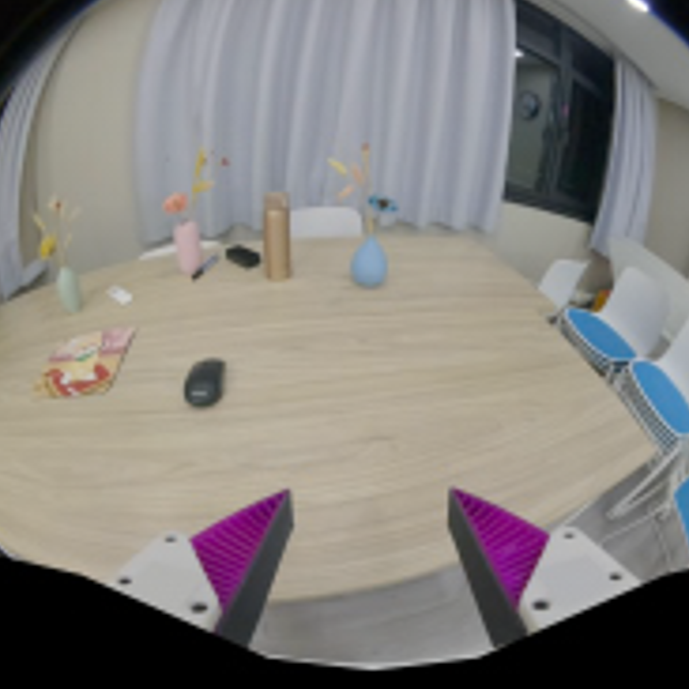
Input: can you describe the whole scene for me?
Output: it's an indoor room with a big light wood table in front of pale curtains, with a dark window and some white chairs with blue seats off to the right. there are a few small vases with flowers and some other small items on the table. two gripper fingers with purple ridged pads poke in from the bottom.
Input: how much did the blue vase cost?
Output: there's no way to tell what the blue vase cost from this photo.
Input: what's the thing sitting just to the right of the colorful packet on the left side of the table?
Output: a black computer mouse
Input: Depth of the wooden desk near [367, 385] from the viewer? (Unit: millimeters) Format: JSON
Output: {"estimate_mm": 518}
